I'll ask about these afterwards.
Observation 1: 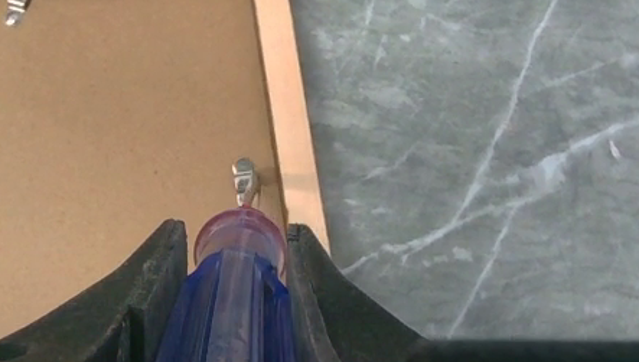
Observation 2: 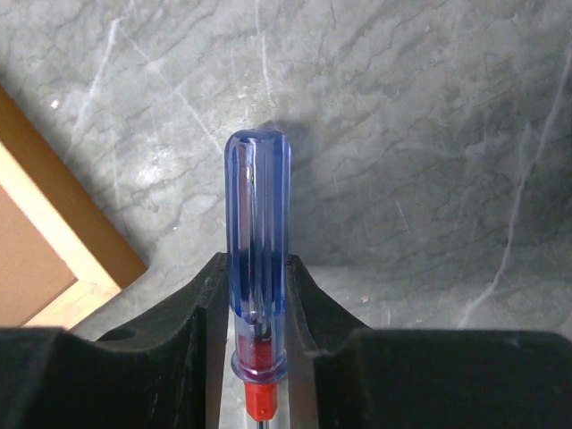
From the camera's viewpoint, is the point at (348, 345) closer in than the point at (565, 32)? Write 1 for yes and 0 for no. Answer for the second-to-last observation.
1
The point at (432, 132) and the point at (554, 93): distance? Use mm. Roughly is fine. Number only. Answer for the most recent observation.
36
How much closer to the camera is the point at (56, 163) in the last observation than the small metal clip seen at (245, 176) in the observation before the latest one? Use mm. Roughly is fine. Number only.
97
